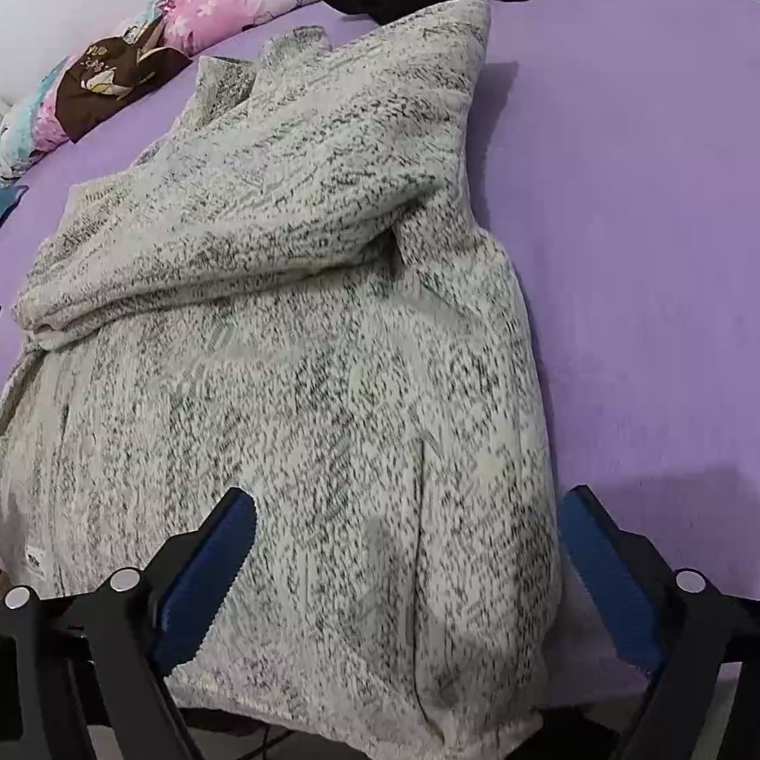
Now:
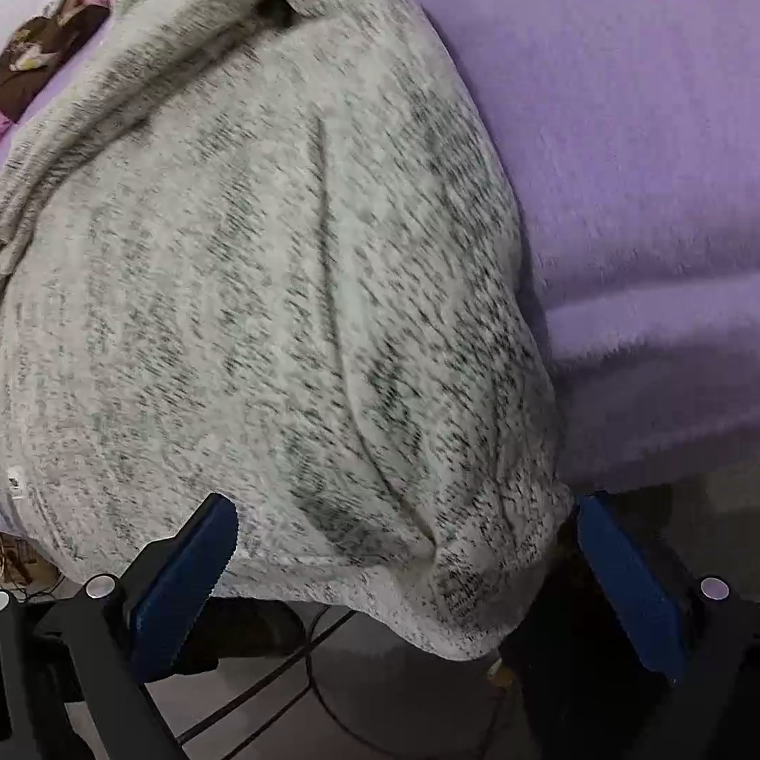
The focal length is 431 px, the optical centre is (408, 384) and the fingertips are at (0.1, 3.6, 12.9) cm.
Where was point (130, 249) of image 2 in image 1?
[215, 466]
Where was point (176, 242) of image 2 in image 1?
[271, 498]
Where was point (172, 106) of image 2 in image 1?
[260, 306]
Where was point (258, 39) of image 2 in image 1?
[361, 277]
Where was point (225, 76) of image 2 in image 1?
[322, 304]
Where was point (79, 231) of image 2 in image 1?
[149, 397]
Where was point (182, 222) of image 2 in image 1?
[277, 480]
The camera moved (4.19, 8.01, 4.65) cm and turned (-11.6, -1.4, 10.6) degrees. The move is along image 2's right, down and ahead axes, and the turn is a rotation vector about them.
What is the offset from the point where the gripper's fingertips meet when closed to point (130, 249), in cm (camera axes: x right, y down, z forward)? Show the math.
Match in image 1: (215, 466)
Lens distortion: too large to triangulate
Estimated depth ≈ 16.2 cm
Right of the camera ≈ -12.9 cm
Down from the camera ≈ -6.3 cm
From the fingertips = (right, down, depth) - fingertips = (-12.9, -6.3, 16.2) - (0.1, 3.6, 12.9) = (-13.0, -9.9, 3.3) cm
Between the fingers? no
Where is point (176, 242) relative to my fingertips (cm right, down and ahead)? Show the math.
Match in image 1: (271, 498)
Lens distortion: too large to triangulate
Estimated depth ≈ 14.9 cm
Right of the camera ≈ -9.4 cm
Down from the camera ≈ -5.8 cm
From the fingertips = (right, down, depth) - fingertips = (-9.4, -5.8, 14.9) - (0.1, 3.6, 12.9) = (-9.5, -9.4, 2.0) cm
Between the fingers? no
